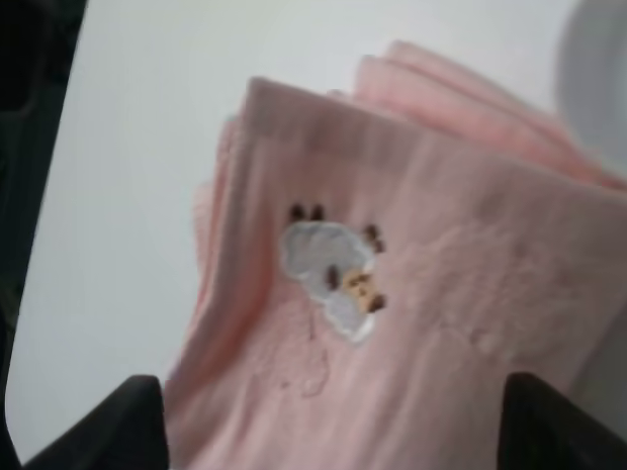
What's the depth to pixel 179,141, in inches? Pixel 179,141 is at a depth of 11.5in.
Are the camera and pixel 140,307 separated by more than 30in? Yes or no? No
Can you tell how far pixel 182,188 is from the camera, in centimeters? The estimated depth of pixel 182,188 from the camera is 29.0cm.
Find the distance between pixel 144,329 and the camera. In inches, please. The z-distance from the camera to pixel 144,329 is 12.6in.
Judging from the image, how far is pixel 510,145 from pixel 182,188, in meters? The distance from pixel 510,145 to pixel 182,188 is 0.171m.
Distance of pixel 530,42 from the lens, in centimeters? In this image, the depth of pixel 530,42 is roughly 15.7cm.
